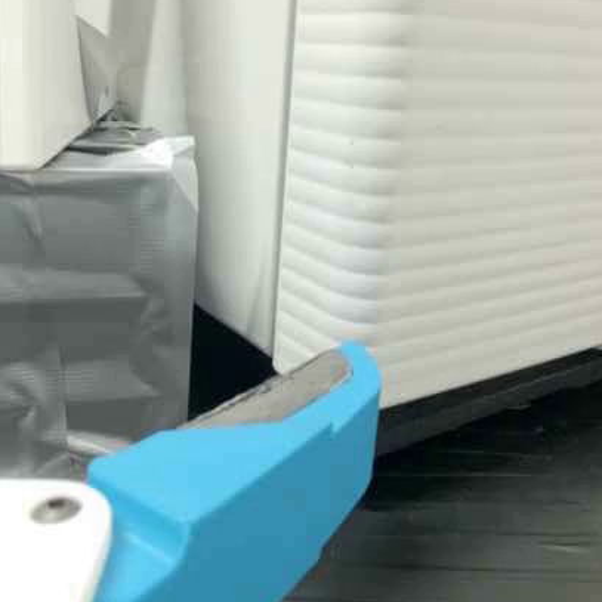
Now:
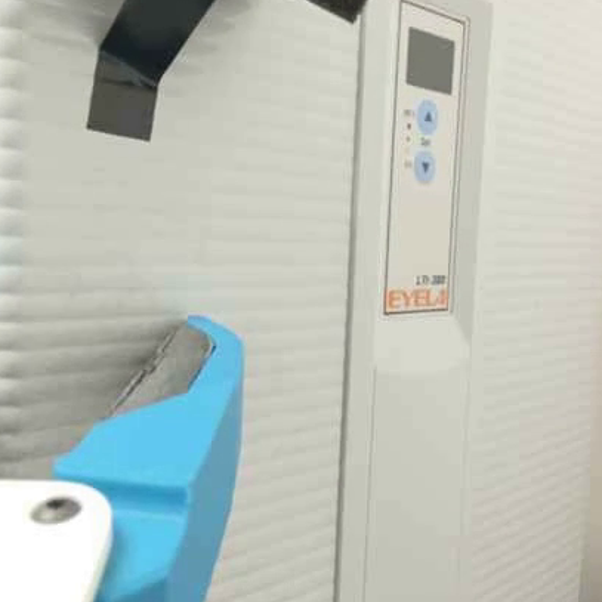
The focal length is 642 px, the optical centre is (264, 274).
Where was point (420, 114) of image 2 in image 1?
out of view
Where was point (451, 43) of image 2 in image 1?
out of view
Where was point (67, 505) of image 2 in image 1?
on the gripper
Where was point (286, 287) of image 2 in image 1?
out of view
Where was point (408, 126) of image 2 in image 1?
out of view
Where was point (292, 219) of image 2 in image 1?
out of view
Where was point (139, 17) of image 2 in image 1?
out of view
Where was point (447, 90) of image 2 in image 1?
out of view
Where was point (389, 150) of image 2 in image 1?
out of view
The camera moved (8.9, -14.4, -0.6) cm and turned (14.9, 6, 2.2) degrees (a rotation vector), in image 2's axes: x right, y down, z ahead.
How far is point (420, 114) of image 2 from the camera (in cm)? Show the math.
Match in image 1: out of view, so can't triangulate
Depth by eye: about 20.2 cm
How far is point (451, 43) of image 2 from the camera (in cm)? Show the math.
Match in image 1: out of view, so can't triangulate
Depth by eye: about 20.7 cm
